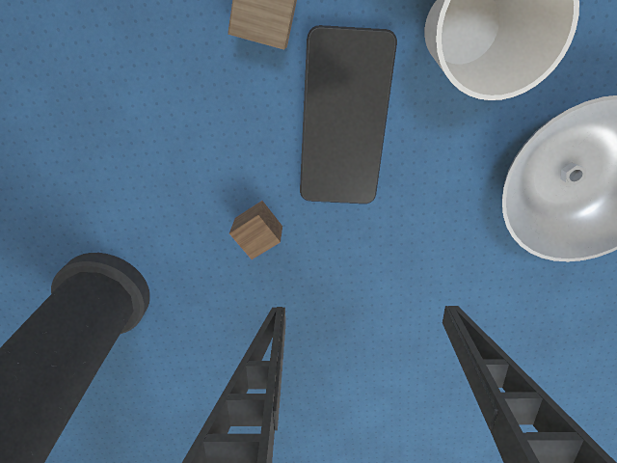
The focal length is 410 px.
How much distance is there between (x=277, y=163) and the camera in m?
0.35

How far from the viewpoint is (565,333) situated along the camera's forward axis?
44.0 centimetres

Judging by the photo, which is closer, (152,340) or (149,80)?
(149,80)

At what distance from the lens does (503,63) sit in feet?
0.93

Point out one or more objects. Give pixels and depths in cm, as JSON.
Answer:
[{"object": "block", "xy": [262, 21], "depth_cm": 26.7}, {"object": "cube", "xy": [256, 230], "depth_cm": 34.9}, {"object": "cup", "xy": [499, 42], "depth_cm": 29.9}, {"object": "bowl", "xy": [558, 204], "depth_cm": 36.6}, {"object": "phone", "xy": [345, 112], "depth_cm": 32.7}]

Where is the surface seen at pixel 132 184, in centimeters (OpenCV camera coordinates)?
(-15.8, -4.2, 36.4)

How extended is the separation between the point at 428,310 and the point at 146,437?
392 mm

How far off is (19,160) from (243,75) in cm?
21.2

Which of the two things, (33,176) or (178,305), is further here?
(178,305)

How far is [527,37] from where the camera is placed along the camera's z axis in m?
0.27

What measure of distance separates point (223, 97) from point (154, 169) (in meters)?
0.09

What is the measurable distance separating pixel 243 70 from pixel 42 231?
0.25 metres

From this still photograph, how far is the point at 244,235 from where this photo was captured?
1.152 feet

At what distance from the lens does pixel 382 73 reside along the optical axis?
313 millimetres

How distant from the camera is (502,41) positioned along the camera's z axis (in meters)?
0.30

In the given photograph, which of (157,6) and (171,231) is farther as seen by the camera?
(171,231)

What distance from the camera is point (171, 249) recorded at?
394 mm

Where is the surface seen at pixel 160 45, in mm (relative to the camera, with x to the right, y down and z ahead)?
(-114, -143, 313)
